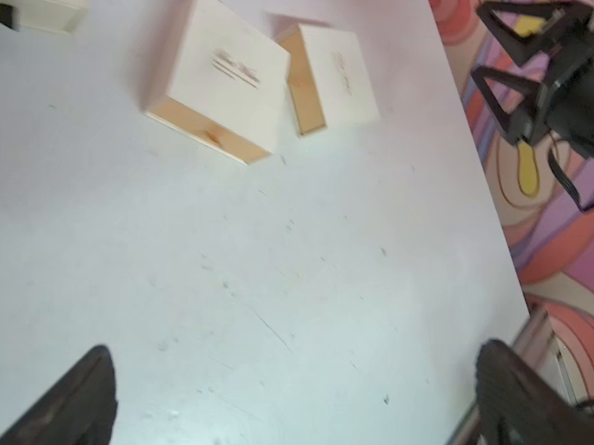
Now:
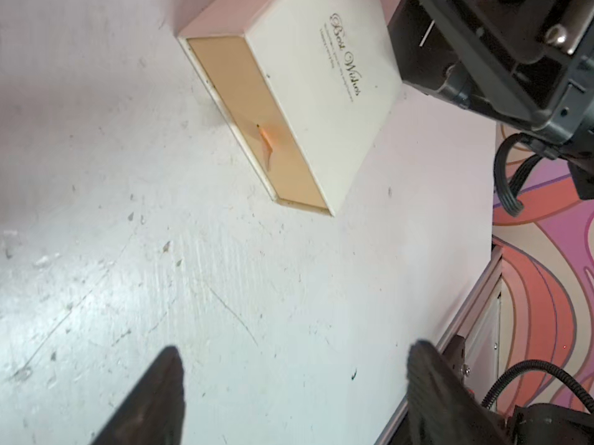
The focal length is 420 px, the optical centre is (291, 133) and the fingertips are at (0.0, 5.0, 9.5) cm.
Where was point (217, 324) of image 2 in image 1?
[259, 334]
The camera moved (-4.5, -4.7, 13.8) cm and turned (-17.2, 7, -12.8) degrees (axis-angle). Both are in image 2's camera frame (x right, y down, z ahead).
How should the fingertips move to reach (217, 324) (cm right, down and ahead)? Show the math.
Same point in image 1: (259, 334)
Lens distortion: small
Corrected for the turn = (259, 334) rotated by (17.2, -7, 12.8) degrees = (184, 182)
Parallax in y = 182 - 324 = -142 px
Pixels from centre = 182 - 133 = 49 px
Depth = (focal length · move down - pixels from centre · move ahead) / parallax = (420 · (-4.7) - 49 · 13.8) / (-142) = (-1974 - 676.2) / (-142) = -2650.2 / (-142) = 18.7 cm
Right of the camera ≈ -3.3 cm
Down from the camera ≈ 8.0 cm
Offset = (right, down, depth) - fingertips = (-3.3, 8.0, 18.7) - (0.0, 5.0, 9.5) = (-3.3, 3.0, 9.2) cm
Between the fingers? no
